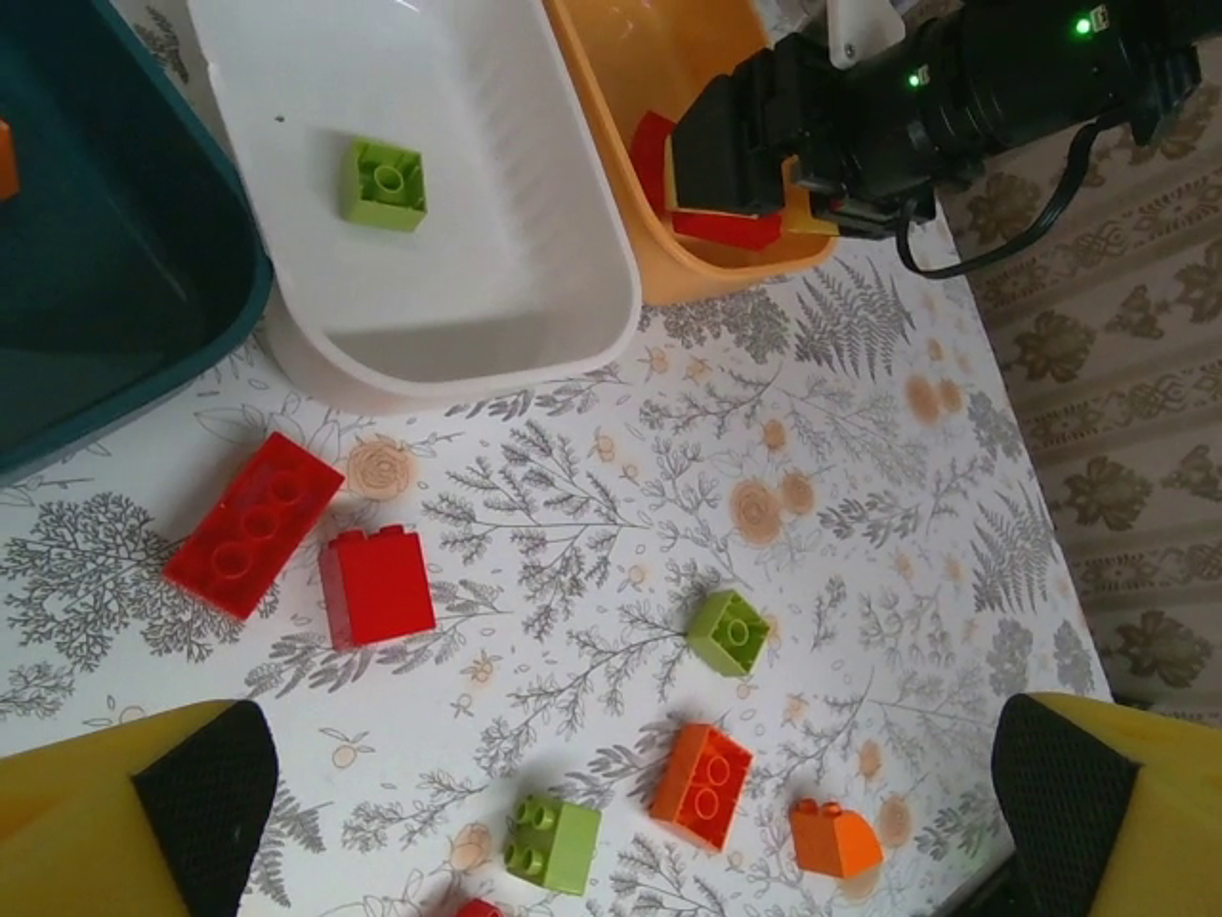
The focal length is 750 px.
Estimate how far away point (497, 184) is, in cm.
38.9
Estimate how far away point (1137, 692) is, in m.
0.661
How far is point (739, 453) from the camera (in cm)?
44.5
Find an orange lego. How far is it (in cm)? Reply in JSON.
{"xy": [699, 784], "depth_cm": 34.7}
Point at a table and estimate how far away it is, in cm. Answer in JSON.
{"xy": [860, 497], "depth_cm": 49.9}
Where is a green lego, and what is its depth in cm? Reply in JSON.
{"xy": [386, 184], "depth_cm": 33.6}
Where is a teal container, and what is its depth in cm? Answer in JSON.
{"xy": [115, 287], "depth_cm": 27.9}
